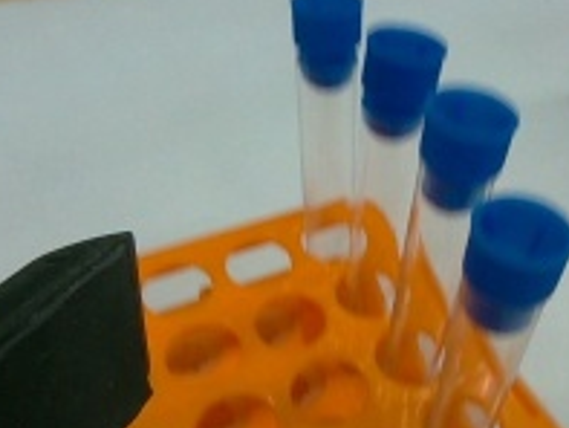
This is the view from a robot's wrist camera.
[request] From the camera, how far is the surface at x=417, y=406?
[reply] about 14.1 cm
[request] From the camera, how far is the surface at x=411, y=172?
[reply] about 13.6 cm
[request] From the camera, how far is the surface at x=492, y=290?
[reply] about 9.1 cm
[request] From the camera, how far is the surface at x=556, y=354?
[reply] about 20.5 cm
